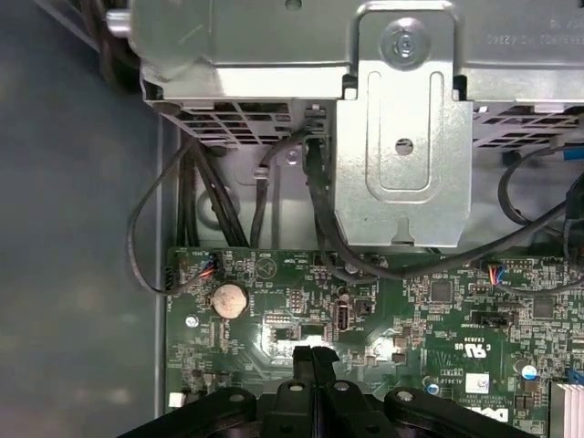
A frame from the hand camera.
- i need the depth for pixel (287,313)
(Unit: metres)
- 0.214 metres
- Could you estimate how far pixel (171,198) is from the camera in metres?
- 0.226 metres
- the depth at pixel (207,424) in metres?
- 0.095 metres
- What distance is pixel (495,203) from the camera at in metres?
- 0.220 metres
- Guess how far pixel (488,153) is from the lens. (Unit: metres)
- 0.220 metres
